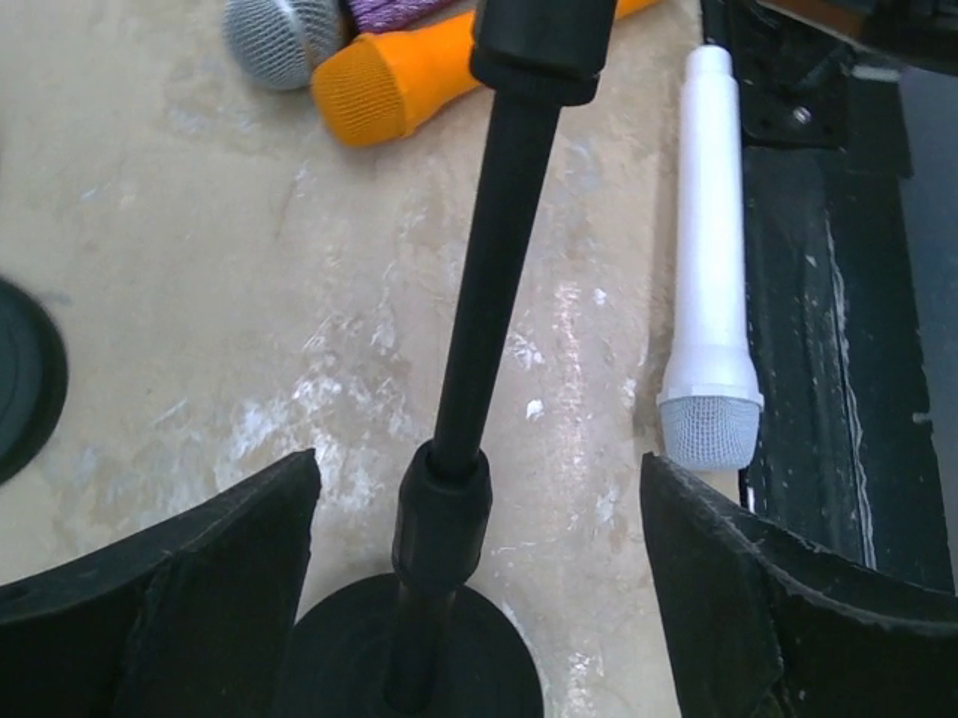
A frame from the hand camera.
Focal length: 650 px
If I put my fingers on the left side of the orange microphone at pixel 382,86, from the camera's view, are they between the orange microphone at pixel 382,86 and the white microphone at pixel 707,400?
no
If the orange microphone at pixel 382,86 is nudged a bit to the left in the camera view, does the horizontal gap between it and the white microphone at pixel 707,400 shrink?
no
